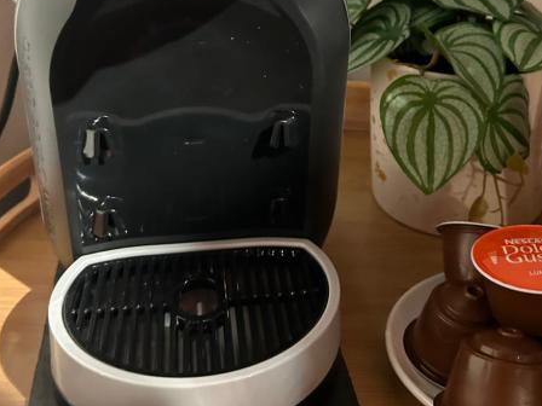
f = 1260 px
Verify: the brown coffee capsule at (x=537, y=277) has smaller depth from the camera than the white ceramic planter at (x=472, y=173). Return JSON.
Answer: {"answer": true}
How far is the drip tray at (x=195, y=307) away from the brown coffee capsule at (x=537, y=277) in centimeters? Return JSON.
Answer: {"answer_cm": 14.2}
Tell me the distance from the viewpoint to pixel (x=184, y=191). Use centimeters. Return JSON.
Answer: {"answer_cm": 55.8}
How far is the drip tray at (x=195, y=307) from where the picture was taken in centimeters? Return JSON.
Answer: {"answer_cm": 52.5}
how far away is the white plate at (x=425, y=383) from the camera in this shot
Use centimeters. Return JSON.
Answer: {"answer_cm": 52.8}
